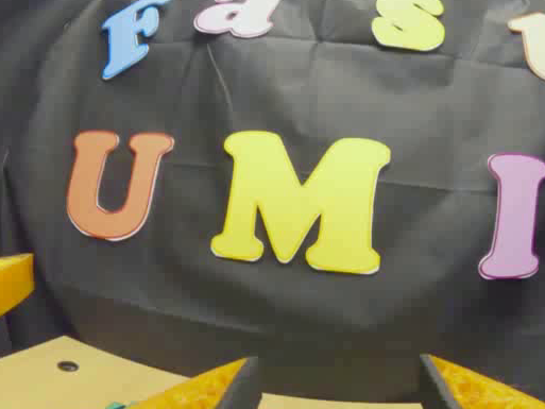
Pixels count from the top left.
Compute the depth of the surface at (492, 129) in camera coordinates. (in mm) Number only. 659
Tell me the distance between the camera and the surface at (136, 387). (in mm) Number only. 609
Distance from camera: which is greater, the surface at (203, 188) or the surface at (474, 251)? surface at (203, 188)
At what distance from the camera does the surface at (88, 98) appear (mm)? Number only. 849
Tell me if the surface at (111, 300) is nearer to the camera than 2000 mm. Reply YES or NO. YES.
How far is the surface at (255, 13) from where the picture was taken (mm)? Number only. 817
